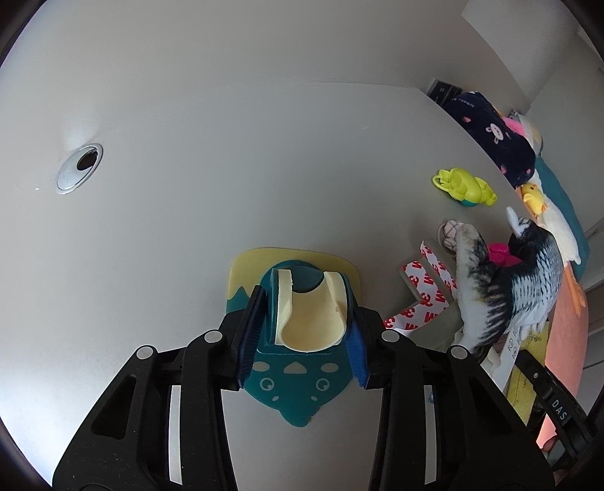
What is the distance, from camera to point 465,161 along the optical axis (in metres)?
0.265

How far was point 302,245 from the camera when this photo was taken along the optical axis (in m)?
0.150

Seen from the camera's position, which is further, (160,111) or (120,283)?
(160,111)

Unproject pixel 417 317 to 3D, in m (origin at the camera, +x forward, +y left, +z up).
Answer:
(0.128, -0.072, -0.048)

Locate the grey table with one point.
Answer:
(227,170)

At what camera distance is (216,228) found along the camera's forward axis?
14.1 centimetres

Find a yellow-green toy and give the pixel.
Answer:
(466,187)

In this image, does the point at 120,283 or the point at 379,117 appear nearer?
the point at 120,283

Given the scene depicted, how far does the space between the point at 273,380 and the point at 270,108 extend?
0.775ft

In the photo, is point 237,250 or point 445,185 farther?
point 445,185

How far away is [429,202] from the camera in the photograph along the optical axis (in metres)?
0.198

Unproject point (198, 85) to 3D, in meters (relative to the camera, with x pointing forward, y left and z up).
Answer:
(0.190, 0.112, 0.166)

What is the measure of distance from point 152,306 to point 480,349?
18.0 centimetres

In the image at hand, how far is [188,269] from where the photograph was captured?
0.125 metres

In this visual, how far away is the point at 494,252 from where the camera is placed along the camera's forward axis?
13.1 centimetres

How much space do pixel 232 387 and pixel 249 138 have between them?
185 millimetres

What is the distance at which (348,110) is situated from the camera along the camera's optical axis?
24.3 centimetres

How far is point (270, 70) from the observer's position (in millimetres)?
220

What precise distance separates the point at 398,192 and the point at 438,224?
4.8cm
